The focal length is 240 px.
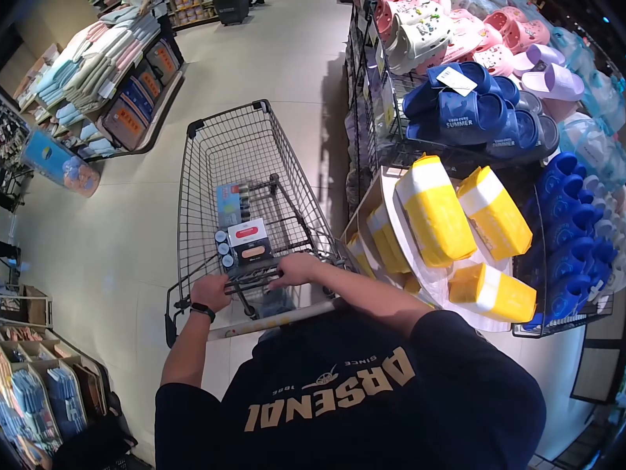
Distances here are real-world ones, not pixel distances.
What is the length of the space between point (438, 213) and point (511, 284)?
24.0 centimetres

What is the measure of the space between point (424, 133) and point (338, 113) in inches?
51.82

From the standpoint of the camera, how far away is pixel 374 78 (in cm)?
77.6

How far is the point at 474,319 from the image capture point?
456 mm

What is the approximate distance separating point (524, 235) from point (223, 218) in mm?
1092

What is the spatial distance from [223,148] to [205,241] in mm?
478

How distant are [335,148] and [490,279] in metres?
1.401

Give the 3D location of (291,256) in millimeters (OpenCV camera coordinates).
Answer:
(-48, 49, 547)

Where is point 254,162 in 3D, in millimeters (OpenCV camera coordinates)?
(-278, -346, 1091)

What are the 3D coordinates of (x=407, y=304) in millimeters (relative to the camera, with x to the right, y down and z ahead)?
(164, 121, 384)

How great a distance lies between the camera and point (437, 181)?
429 mm

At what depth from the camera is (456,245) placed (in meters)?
0.400

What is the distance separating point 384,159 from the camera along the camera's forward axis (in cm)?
72.9

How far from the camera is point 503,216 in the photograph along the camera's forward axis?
413 mm

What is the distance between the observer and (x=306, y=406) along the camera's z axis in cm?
22.6

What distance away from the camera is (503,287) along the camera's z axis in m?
0.378

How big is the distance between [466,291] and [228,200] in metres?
0.967

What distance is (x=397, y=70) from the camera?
578 millimetres
